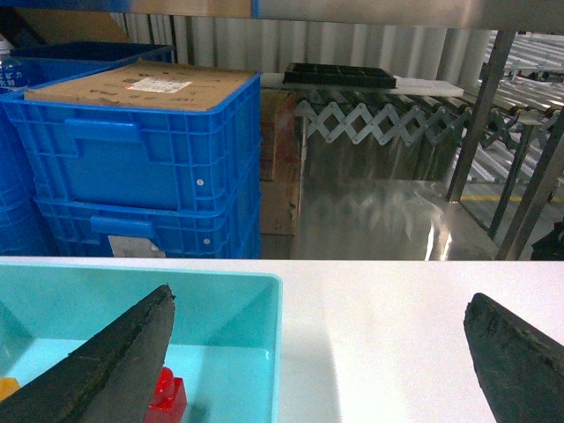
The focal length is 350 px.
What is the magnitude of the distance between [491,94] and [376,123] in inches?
16.30

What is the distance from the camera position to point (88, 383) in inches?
2.54

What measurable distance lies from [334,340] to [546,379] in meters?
0.357

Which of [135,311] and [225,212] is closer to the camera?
[135,311]

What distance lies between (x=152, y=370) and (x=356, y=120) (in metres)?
1.435

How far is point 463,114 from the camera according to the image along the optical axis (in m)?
1.410

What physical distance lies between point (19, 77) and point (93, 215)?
43.5 centimetres

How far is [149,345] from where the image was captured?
0.083 meters

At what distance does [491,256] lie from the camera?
104.9 cm

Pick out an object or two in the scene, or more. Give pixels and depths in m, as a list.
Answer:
- red block (174,397): 0.297 m
- extendable roller conveyor (388,119): 1.428 m
- blue box (275,295): 0.342 m
- shelf (484,115): 1.147 m

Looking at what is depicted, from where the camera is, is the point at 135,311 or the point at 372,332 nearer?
the point at 135,311

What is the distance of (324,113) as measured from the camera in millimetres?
1373

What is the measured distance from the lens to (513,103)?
149.4 centimetres

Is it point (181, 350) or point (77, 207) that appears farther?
point (77, 207)

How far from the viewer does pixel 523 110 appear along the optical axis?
141.8 cm

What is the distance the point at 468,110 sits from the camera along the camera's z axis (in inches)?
55.00

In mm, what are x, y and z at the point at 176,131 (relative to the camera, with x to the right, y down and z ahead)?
(-153, -122, 486)

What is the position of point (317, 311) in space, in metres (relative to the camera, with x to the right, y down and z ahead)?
(0.039, 0.118, 0.452)
